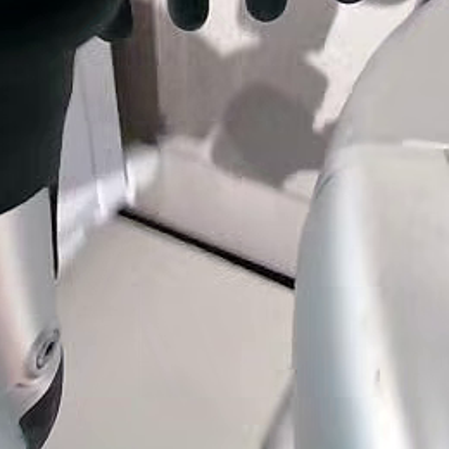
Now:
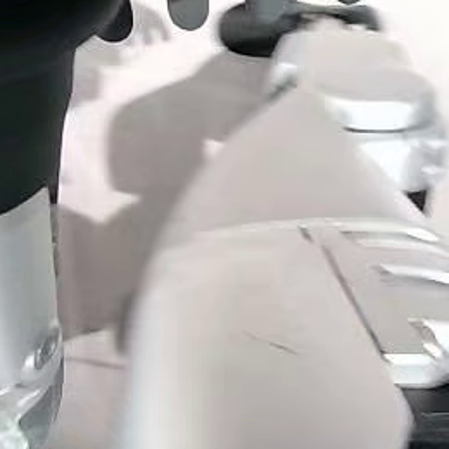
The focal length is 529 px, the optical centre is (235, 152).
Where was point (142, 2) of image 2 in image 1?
out of view
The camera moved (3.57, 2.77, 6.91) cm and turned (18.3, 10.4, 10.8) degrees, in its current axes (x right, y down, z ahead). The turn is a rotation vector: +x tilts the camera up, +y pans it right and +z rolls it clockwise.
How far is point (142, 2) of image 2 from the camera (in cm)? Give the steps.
Match in image 1: out of view, so can't triangulate
Depth ≈ 74.3 cm
